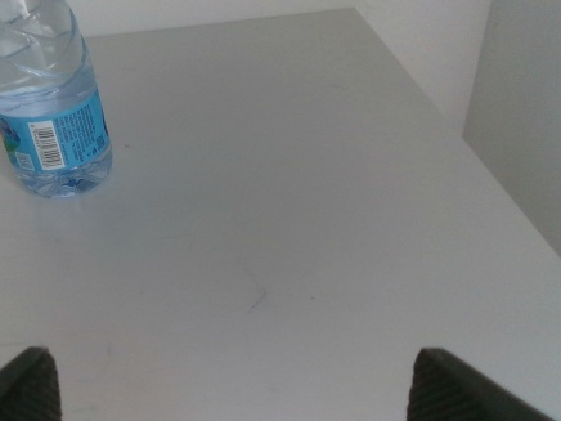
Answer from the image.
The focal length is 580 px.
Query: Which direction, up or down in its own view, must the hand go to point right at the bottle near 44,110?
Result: Shift up, then it points at the bottle near 44,110.
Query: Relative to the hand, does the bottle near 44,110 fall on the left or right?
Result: left
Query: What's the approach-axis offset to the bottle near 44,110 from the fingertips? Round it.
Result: About 24 centimetres along the axis.
